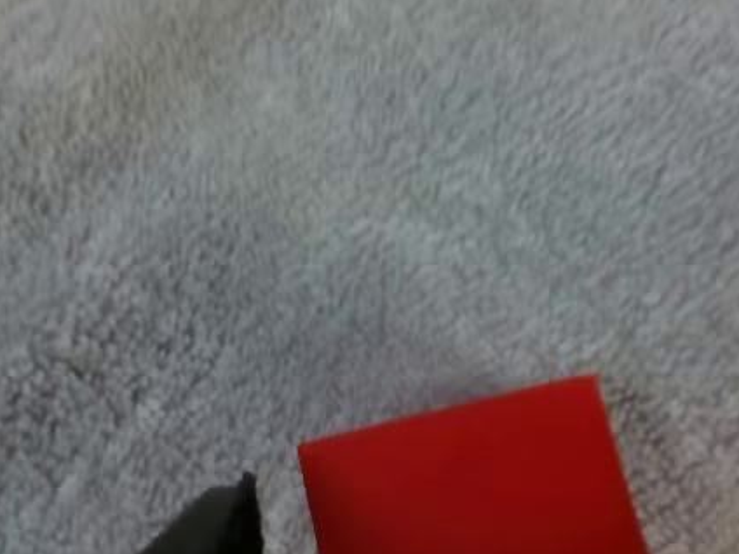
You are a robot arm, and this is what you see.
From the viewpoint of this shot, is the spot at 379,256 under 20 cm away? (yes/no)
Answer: yes
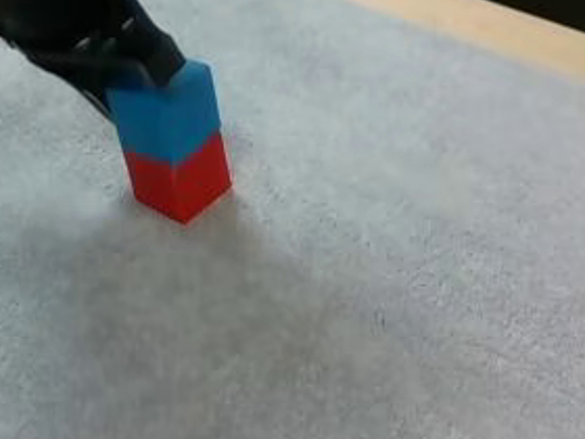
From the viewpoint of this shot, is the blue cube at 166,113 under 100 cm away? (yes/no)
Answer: yes
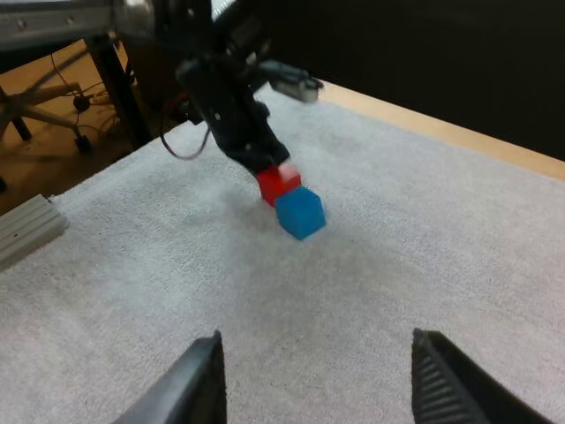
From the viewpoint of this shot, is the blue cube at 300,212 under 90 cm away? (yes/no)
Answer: yes
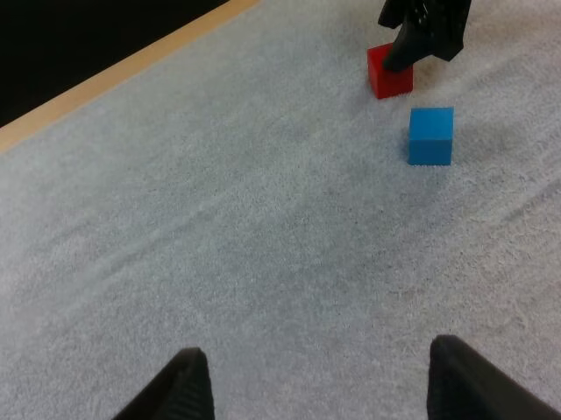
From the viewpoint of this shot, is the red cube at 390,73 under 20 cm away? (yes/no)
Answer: no
